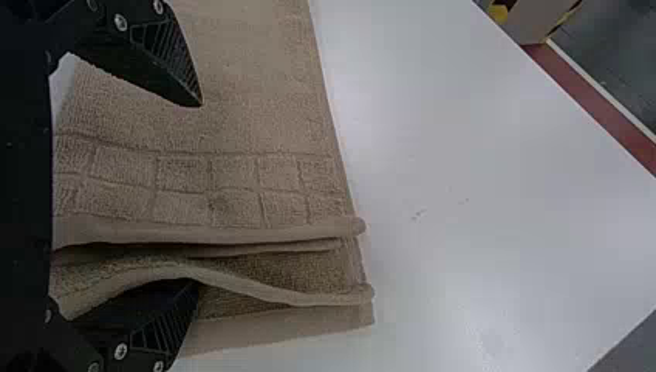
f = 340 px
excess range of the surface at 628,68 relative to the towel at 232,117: 256.2cm
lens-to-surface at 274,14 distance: 33.2cm
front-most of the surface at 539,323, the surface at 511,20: The surface at 539,323
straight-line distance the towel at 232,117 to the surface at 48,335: 17.9cm
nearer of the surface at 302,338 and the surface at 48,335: The surface at 48,335
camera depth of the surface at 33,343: 9.5cm
